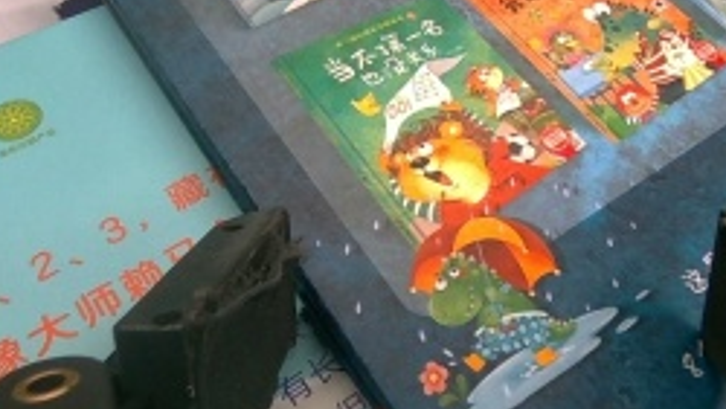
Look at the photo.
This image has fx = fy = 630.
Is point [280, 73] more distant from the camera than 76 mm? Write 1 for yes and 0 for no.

1

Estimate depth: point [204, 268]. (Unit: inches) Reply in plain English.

Seen from the camera, point [204, 268] lies at a depth of 3.3 in.

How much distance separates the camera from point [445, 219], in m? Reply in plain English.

The z-distance from the camera to point [445, 219] is 0.117 m.

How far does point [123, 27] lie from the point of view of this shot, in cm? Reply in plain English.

From the lens, point [123, 27] is about 16.1 cm away.

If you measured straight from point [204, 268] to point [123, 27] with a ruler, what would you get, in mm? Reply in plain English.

A straight line from point [204, 268] to point [123, 27] would be 101 mm long.

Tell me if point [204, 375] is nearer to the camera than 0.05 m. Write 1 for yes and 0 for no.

0

